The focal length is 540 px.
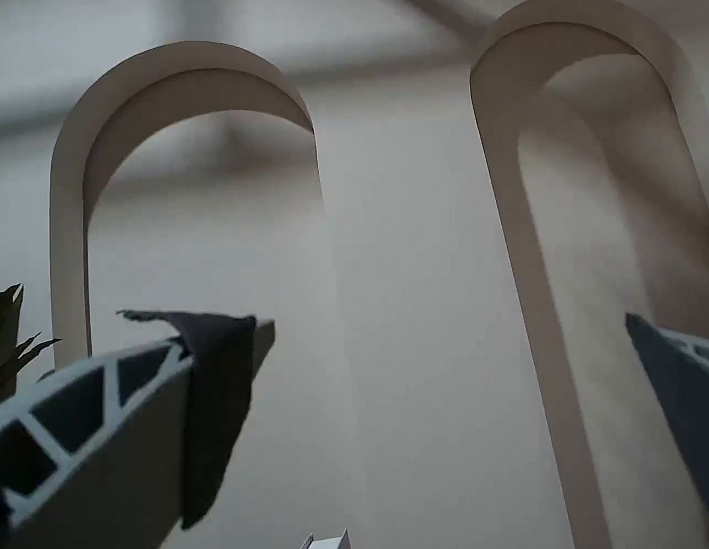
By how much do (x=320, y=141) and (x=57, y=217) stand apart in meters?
0.813

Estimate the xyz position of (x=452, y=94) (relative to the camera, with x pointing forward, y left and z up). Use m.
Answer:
(1.574, -0.287, 0.543)

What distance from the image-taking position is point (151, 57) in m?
1.693

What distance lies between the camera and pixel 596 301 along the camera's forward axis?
5.391 ft

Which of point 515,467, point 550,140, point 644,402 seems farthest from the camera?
point 550,140

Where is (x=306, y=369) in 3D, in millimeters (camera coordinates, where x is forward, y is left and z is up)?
(1676, 146, -286)

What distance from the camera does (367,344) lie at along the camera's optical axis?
1.494 meters

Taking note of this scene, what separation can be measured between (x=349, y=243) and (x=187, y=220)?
57.4cm

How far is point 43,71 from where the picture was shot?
1672mm

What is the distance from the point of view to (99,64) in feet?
5.458

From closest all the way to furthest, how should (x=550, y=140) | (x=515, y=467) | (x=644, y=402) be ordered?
(x=515, y=467)
(x=644, y=402)
(x=550, y=140)

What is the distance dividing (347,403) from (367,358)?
9.08 inches

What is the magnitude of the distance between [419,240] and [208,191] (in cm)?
72.2

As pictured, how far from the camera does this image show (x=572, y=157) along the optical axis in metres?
1.714

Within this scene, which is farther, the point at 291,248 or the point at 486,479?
the point at 291,248

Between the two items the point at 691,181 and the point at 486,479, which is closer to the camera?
the point at 486,479

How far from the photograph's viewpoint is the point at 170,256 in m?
1.757

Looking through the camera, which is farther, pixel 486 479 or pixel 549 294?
pixel 549 294

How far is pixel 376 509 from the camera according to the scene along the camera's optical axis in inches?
56.69

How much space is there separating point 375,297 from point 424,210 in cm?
28.2

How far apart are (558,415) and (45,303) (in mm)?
1516

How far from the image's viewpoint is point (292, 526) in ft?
5.318

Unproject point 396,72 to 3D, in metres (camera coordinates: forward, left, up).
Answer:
(1.596, -0.113, 0.617)
